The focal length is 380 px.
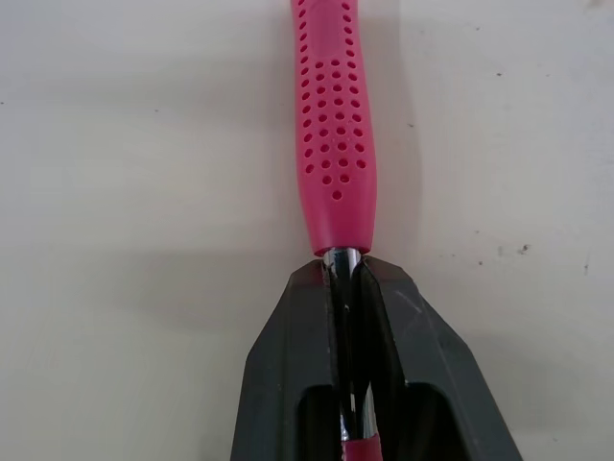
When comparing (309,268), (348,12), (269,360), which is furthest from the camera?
(348,12)

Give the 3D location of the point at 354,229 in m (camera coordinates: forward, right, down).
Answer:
(0.092, 0.011, -0.001)

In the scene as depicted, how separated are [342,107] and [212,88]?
0.149ft

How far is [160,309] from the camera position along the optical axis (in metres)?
0.099

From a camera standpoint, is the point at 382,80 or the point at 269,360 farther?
the point at 382,80

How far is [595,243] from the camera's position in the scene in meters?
0.104

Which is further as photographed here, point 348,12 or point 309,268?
point 348,12

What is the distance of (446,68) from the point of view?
0.402ft

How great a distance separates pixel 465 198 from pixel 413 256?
24mm

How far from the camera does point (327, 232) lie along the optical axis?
0.093 m

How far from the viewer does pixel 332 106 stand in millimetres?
100

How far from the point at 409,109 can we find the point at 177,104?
0.238ft

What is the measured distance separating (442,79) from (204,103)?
0.076 meters

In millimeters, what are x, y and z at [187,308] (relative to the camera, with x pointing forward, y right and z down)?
(99, -32, 20)

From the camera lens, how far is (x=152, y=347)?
0.096 metres

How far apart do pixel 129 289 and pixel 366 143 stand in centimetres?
7.4

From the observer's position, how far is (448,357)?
61 millimetres

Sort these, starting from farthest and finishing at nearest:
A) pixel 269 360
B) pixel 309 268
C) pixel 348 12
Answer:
1. pixel 348 12
2. pixel 309 268
3. pixel 269 360

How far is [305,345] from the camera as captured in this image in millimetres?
62

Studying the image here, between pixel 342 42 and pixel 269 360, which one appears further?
pixel 342 42

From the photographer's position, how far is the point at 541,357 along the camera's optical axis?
0.309 feet

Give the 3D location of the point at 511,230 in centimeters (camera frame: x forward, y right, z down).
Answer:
(10.5, 5.7, -0.1)
